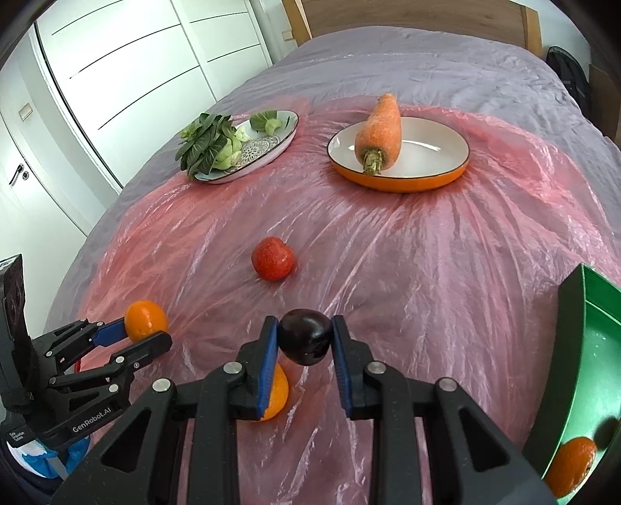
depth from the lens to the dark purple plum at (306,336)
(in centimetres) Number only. 10.3
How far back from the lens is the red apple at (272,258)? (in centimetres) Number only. 17.8
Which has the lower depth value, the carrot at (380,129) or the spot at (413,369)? spot at (413,369)
